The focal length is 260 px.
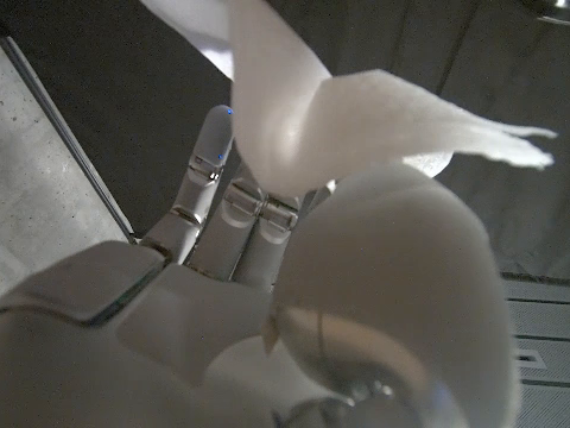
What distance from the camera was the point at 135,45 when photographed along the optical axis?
45.0 centimetres

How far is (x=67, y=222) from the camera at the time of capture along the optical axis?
691 mm

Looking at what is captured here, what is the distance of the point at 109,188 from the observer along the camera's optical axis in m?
0.699

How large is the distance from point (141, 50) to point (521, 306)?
210.7 cm

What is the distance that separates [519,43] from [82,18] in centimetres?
68.5

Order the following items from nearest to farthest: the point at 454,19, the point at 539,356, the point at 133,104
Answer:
the point at 454,19, the point at 133,104, the point at 539,356

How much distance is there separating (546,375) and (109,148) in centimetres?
202.8

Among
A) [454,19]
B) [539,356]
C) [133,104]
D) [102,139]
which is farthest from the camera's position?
[539,356]

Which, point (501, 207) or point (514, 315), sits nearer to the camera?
point (501, 207)

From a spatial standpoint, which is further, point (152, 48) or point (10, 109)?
point (10, 109)

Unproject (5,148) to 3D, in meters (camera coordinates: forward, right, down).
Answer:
(0.517, -0.589, -0.128)

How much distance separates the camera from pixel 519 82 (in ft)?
1.508

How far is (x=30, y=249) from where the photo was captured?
585mm

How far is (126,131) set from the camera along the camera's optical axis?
22.44 inches

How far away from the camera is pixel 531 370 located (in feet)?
4.455

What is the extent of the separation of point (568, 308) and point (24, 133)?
252.8cm

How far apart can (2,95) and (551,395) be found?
220.4 cm

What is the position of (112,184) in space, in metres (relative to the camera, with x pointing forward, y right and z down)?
(0.688, -0.472, -0.073)

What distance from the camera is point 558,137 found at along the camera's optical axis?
1.702 feet

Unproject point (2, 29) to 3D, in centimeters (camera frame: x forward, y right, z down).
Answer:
(43.8, -49.7, -30.0)

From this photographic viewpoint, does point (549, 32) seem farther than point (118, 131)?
No

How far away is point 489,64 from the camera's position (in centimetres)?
44.4

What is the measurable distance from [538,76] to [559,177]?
237mm
